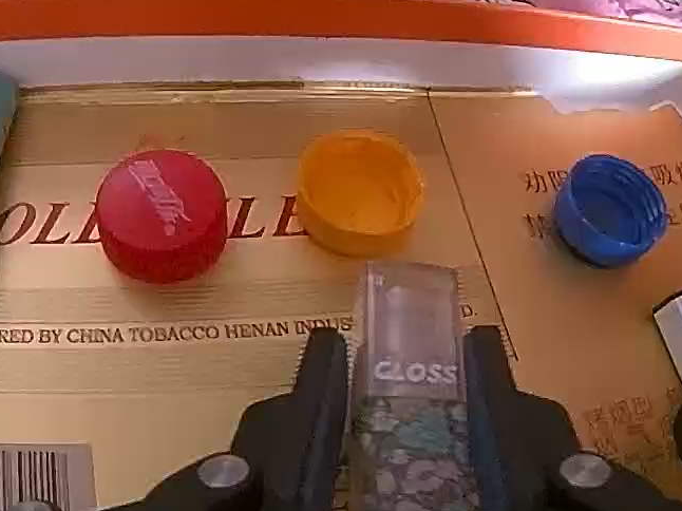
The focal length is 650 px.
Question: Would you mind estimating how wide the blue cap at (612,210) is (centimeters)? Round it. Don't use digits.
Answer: Three centimetres.

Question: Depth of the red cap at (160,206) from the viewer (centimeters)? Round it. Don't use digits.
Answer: Thirteen centimetres.

